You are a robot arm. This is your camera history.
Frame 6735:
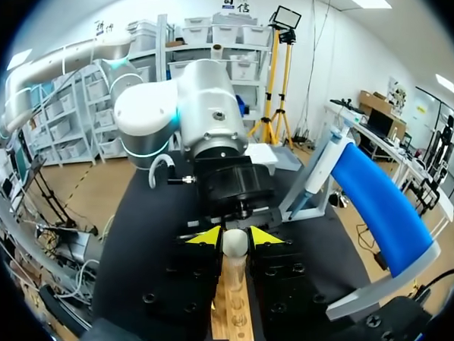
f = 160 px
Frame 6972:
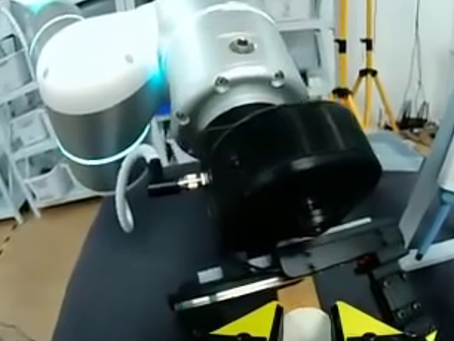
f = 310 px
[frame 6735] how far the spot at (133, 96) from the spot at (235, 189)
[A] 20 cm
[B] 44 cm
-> [A]
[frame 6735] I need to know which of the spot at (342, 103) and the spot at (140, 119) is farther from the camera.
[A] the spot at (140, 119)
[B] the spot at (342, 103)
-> [B]
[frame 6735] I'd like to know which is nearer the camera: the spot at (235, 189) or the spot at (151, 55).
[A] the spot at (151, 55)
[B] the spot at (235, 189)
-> [B]
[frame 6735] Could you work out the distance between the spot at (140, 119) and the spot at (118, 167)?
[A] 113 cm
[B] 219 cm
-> [B]
